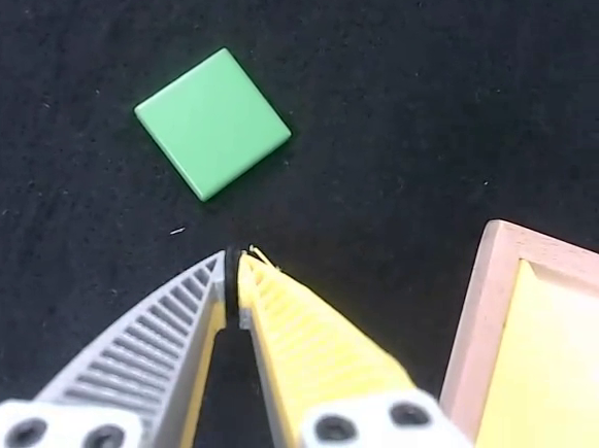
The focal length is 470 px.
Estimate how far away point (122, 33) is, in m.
0.151
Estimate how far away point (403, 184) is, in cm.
15.6
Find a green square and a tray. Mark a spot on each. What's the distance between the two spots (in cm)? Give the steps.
Green square: pixel (211, 125), depth ≈ 14.4 cm
Tray: pixel (476, 345), depth ≈ 14.8 cm
Gap across the image ≈ 10.8 cm
Depth gap = 14.8 - 14.4 = 0.4 cm
Distance = √(gap across the image² + depth gap²) = √(10.8² + 0.4²) = 10.8 cm
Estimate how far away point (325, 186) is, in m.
0.153
